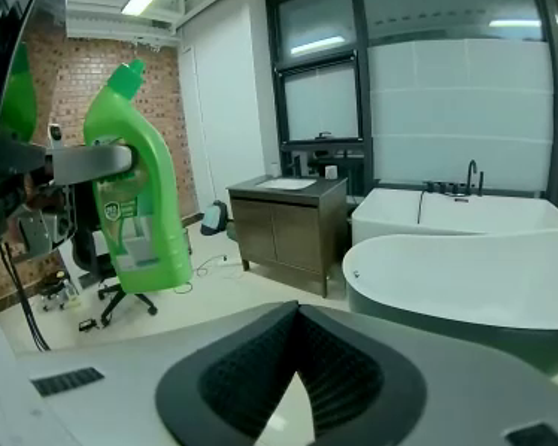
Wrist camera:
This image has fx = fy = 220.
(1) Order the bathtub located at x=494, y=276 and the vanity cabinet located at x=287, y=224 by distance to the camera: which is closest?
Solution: Depth-wise, of the bathtub located at x=494, y=276 and the vanity cabinet located at x=287, y=224, the nearer is the bathtub.
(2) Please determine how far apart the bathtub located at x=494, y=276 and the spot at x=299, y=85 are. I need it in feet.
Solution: The 3D distance between the bathtub located at x=494, y=276 and the spot at x=299, y=85 comes to 7.0 feet.
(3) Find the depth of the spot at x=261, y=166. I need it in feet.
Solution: The spot at x=261, y=166 lies at roughly 7.0 feet from the camera.
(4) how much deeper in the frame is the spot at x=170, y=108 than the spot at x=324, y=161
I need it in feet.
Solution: In this image, the spot at x=170, y=108 is behind the spot at x=324, y=161 by roughly 1.4 feet.
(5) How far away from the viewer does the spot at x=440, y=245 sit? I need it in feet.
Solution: From the lens, the spot at x=440, y=245 is about 3.2 feet away.
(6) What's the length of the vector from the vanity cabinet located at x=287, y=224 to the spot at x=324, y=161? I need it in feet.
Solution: From the vanity cabinet located at x=287, y=224 to the spot at x=324, y=161 it is 3.2 feet.
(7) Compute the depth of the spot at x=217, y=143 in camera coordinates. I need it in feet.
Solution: Relative to the camera, the spot at x=217, y=143 sits at a depth of 8.0 feet.
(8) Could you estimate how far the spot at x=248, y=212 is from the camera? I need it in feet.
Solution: The spot at x=248, y=212 appears at a camera distance of 5.2 feet.
